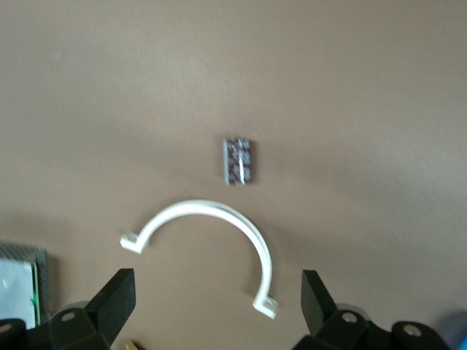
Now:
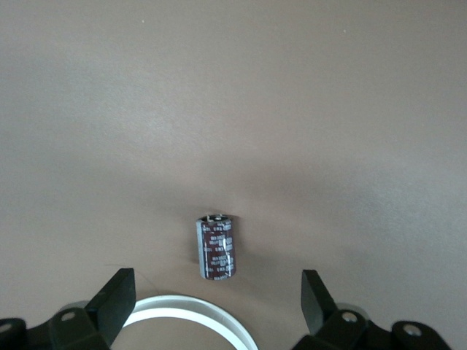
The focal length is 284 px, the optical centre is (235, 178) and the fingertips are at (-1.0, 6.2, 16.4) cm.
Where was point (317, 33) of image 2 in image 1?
out of view
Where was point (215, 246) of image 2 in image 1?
[237, 160]
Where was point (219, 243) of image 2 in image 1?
[240, 158]
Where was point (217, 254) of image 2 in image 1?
[239, 166]
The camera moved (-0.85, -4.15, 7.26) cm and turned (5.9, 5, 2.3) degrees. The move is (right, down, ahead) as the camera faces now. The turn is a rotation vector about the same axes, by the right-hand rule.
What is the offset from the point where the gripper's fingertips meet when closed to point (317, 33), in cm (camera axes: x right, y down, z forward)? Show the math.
Match in image 1: out of view, so can't triangulate
Estimated depth ≈ 22.7 cm
Right of the camera = (x - centre x) * depth / focal length = (317 - 235) * 22.7 / 284 = 6.6 cm
Down from the camera = (y - centre y) * depth / focal length = (33 - 178) * 22.7 / 284 = -11.6 cm
Offset = (right, down, depth) - fingertips = (6.6, -11.6, 22.7) - (-1.0, 6.2, 16.4) = (7.6, -17.8, 6.3) cm
Would closing now pinch that exact spot? no
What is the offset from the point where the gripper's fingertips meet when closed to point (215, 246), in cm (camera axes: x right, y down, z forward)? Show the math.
Match in image 1: (237, 160)
Lens distortion: small
Without the rotation = (237, 160) rotated by (-5.9, -5, -2.3) degrees = (212, 190)
Shift in y = 190 - 246 = -56 px
Pixels from centre = 190 - 178 = 12 px
Depth = (focal length * move down - pixels from centre * move ahead) / shift = (284 * (-4.15) - 12 * 7.26) / (-56) = (-1178.6 - 87.12) / (-56) = -1265.72 / (-56) = 22.6 cm
Right of the camera = (x - centre x) * depth / focal length = (215 - 235) * 22.6 / 284 = -1.6 cm
Down from the camera = (y - centre y) * depth / focal length = (246 - 178) * 22.6 / 284 = 5.4 cm
Offset = (right, down, depth) - fingertips = (-1.6, 5.4, 22.6) - (-1.0, 6.2, 16.4) = (-0.6, -0.8, 6.2) cm
Would closing now pinch that exact spot? no
